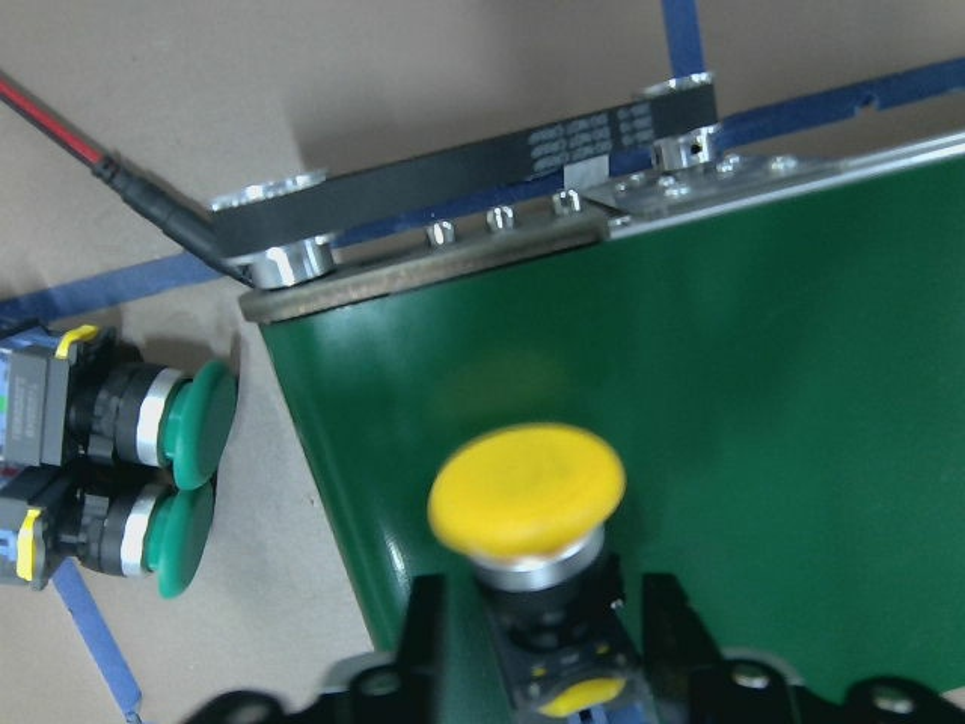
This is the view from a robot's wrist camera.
What is the separation between the fingertips and the yellow button at (x=528, y=489)? Reply in plain English.
Answer:
Close to 1.4 in.
